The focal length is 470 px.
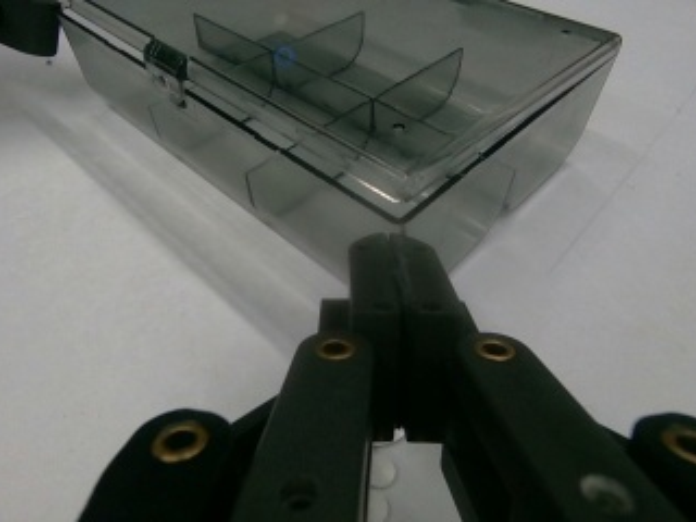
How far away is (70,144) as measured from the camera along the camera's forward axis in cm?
20.5

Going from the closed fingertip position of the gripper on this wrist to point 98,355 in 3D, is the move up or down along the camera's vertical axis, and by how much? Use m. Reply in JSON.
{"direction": "down", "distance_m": 0.021}

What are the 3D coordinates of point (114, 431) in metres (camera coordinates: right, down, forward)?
(-0.060, 0.044, 0.121)

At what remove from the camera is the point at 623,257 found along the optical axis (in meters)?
0.159

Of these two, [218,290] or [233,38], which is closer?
[218,290]

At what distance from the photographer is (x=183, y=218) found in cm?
17.4

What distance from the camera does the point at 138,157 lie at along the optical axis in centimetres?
19.8

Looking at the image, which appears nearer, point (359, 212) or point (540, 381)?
point (540, 381)

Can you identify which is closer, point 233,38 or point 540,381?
point 540,381

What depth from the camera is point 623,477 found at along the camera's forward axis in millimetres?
46

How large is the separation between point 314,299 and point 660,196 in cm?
13.9

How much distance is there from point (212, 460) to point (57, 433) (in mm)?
94

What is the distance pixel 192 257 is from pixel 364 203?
3.11 inches

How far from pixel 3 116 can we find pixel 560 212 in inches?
9.82

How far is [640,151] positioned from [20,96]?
0.290 m

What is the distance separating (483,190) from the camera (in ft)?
0.444

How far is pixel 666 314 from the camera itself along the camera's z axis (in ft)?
0.474

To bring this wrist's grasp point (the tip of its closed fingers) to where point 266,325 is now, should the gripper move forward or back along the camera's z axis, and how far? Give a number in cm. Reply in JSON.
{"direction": "forward", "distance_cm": 3.0}

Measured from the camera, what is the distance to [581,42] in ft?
0.553

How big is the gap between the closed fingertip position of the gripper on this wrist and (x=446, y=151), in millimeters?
37

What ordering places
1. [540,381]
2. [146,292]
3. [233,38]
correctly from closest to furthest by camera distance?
[540,381], [146,292], [233,38]

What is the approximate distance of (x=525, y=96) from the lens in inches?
5.37

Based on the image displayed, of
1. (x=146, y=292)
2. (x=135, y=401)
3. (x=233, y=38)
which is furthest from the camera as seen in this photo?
(x=233, y=38)

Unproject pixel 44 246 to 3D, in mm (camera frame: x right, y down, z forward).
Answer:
(-106, -5, 165)

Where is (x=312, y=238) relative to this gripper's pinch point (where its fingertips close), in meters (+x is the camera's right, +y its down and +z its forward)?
(-0.020, -0.013, 0.031)

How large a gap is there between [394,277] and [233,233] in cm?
9.7

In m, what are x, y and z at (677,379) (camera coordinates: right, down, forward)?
(0.091, 0.033, 0.130)
